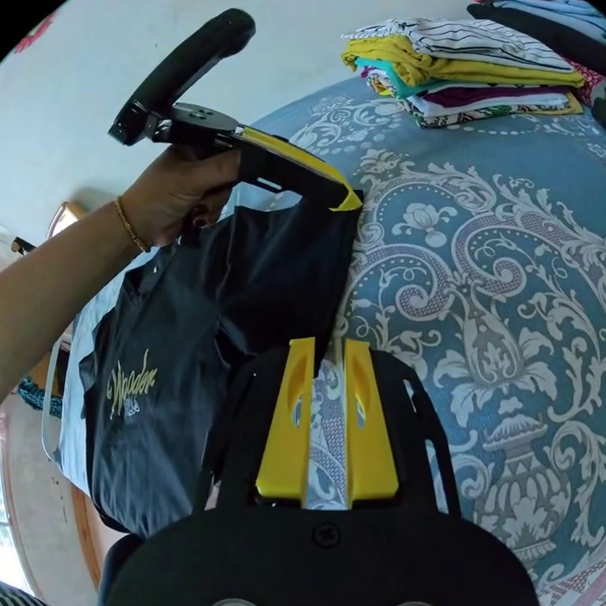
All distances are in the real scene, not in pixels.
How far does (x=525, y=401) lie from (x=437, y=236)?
0.539 feet

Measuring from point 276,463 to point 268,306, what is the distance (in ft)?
0.62

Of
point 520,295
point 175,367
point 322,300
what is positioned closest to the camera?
point 520,295

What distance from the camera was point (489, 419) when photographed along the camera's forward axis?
0.12 metres

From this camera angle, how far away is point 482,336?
15.2cm

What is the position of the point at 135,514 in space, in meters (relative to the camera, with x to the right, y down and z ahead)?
(-0.290, 0.322, 0.239)

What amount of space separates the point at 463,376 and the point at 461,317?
48mm

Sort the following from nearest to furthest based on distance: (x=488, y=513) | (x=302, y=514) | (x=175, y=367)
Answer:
(x=302, y=514) < (x=488, y=513) < (x=175, y=367)

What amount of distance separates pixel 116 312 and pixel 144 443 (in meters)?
0.39

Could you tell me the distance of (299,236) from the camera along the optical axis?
10.88 inches

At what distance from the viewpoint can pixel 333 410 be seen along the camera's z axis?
7.28 inches

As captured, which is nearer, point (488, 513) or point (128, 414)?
point (488, 513)

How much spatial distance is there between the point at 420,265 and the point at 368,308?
63mm

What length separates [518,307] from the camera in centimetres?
14.5

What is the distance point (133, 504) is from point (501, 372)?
529 millimetres

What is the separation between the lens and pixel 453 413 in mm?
138

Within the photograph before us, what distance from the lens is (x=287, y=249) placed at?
0.898 feet

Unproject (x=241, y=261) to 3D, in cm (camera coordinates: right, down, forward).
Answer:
(-8.1, -5.5, 31.7)

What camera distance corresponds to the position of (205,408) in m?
0.24

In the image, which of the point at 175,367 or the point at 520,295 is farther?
the point at 175,367

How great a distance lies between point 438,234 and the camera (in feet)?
0.69

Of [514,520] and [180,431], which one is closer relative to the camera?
[514,520]

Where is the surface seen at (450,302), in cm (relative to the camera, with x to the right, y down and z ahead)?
(12.0, -0.4, 17.7)
